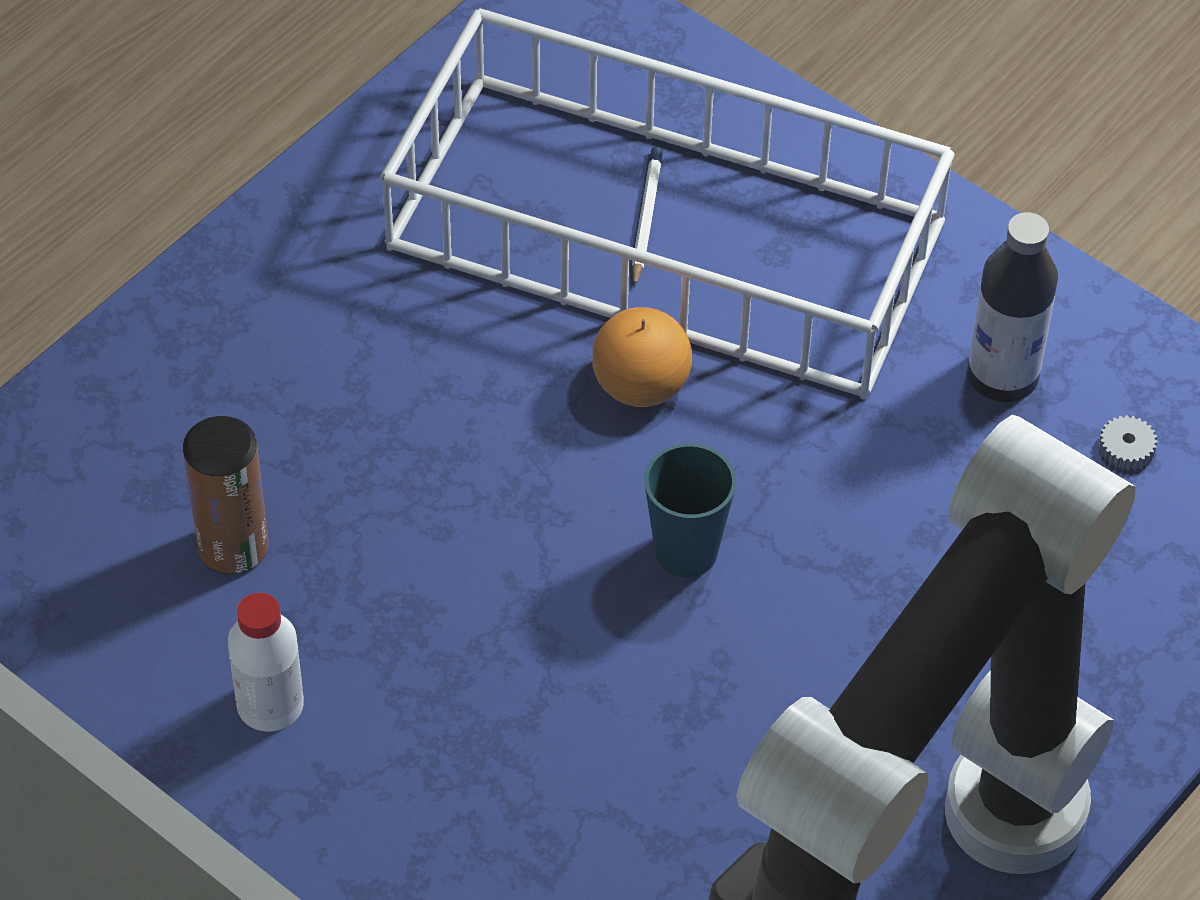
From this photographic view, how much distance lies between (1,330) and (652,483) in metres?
1.439

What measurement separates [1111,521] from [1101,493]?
3.2 cm

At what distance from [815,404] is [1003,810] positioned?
0.407 meters

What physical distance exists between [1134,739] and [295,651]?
60.7cm

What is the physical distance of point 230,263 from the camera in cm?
271.5

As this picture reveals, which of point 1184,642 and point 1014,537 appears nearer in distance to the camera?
point 1014,537

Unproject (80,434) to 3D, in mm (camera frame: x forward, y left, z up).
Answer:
(2614, 398, 12)

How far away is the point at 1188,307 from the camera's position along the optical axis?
12.423ft

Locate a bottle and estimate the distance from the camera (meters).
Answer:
(265, 664), 2.390 meters

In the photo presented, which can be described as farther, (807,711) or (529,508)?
(529,508)

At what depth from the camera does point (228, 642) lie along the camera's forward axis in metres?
2.402

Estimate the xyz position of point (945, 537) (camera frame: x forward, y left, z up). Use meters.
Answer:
(2.566, -0.260, -0.066)

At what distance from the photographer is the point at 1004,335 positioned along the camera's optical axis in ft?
8.454

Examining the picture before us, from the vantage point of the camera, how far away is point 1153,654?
2506 millimetres

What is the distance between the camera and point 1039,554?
2.003 meters

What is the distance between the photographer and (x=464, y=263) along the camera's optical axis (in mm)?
2703

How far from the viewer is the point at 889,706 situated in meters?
1.968

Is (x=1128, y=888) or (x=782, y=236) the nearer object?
(x=782, y=236)

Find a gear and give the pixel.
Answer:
(1127, 443)
